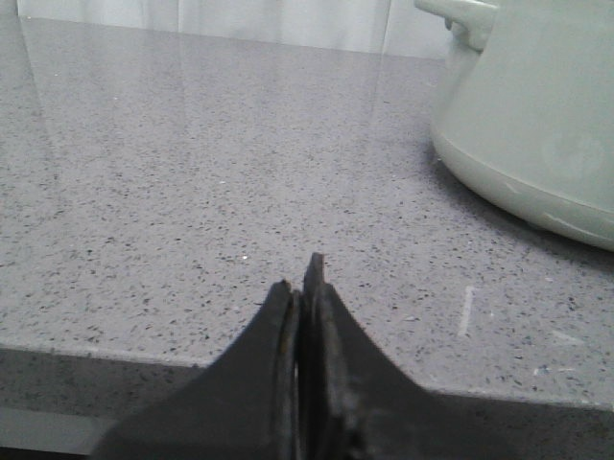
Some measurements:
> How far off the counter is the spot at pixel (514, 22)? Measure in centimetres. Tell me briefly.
It's 11.4 cm up.
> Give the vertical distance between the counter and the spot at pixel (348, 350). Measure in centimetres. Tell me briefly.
Its height is 8.2 cm.
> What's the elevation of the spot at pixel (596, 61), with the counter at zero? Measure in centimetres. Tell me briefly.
It's 10.5 cm up.
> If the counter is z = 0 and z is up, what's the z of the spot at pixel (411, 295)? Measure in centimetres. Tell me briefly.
It's 0.0 cm up.
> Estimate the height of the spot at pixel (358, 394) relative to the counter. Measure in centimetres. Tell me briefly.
It's 8.8 cm up.
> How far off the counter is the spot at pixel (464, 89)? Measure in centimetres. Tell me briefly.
It's 7.1 cm up.
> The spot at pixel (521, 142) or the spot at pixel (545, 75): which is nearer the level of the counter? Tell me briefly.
It's the spot at pixel (521, 142).
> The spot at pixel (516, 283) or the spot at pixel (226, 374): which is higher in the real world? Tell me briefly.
The spot at pixel (226, 374) is higher.
